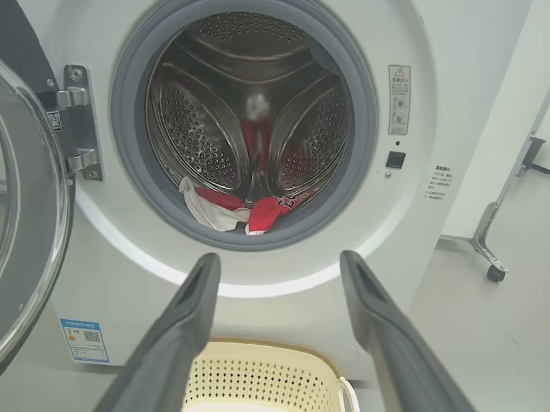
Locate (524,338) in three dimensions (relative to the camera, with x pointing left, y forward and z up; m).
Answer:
(-0.692, 0.799, -0.367)

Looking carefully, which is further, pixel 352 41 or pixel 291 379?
pixel 291 379

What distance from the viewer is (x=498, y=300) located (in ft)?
3.10

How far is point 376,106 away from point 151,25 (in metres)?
0.28

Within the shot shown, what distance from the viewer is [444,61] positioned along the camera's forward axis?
35.3 centimetres

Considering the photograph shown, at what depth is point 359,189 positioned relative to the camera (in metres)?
0.43

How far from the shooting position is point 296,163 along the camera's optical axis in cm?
78.5

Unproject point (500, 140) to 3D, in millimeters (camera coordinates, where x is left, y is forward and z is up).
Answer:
(-773, 1045, 226)

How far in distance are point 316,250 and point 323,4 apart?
0.32 m

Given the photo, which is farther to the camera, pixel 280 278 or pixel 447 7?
pixel 280 278

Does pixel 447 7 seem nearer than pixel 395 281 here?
Yes

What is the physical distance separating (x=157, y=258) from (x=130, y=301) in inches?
3.87

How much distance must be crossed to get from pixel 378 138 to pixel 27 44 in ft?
1.28

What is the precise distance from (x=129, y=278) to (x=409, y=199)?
0.44 metres

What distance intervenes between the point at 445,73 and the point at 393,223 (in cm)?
19.6

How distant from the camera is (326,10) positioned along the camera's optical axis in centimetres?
35.8

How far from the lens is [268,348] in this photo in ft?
1.65

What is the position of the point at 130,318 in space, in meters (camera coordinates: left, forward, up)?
(0.245, 0.501, -0.190)

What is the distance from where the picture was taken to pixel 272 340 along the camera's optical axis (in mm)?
548

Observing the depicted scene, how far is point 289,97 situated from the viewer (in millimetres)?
702

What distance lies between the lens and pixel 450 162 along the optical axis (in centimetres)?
39.7
